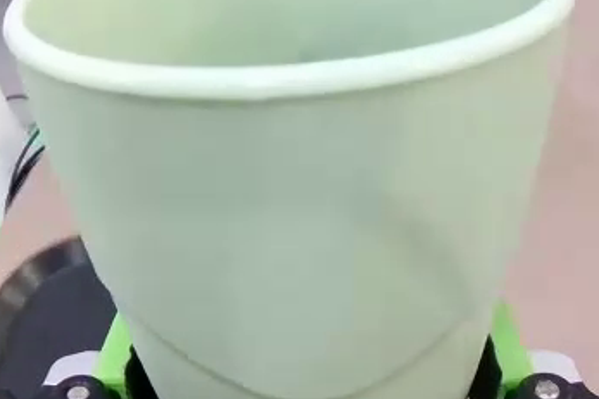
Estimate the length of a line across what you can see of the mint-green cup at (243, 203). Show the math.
True size ≈ 6.2 cm
Endpoints: (70, 201), (526, 208)
Size in the image = √((526 − 70)² + (208 − 201)²) = 456 px
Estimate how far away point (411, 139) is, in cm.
6.2
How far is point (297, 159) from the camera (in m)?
0.060
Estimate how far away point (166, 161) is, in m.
0.063
